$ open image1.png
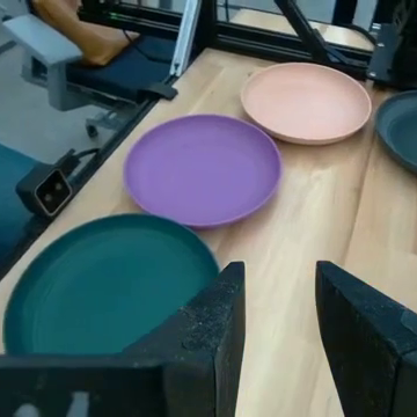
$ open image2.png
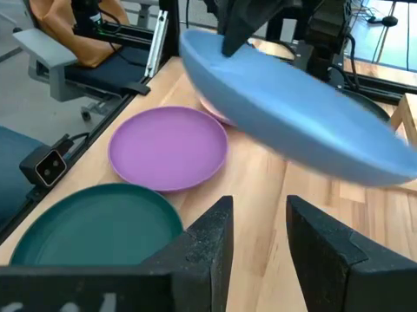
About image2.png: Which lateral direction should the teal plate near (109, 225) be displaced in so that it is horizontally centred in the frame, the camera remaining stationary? Right
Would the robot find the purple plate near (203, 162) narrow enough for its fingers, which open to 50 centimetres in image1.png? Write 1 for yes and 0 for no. 1
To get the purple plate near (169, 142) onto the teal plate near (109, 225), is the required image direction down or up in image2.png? Down
